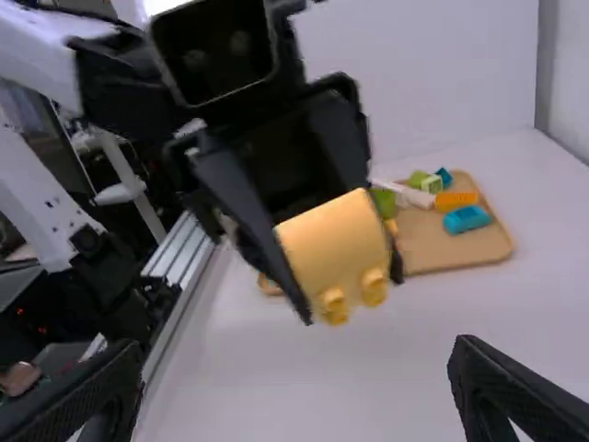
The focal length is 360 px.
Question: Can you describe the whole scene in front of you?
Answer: A black robot gripper on another arm is holding a yellow-orange block with round studs above a white table. Behind it, a light brown tray holds several colourful pieces in green, blue, orange and white. Dark gripper fingers show at the bottom corners, and robot parts and a metal frame are on the left.

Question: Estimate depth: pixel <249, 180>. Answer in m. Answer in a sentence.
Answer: From where the picture was taken, pixel <249, 180> is about 0.152 m away.

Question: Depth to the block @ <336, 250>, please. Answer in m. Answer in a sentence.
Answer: The block @ <336, 250> has a depth from the camera of 0.117 m.

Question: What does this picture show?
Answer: It shows a robot gripper holding a yellow-orange block over a white table, with a tray of colourful pieces behind it.

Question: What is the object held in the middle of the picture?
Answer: It is a yellow-orange toy block with round studs.

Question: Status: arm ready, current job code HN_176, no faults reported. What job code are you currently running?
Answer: The current job code is HN_176.

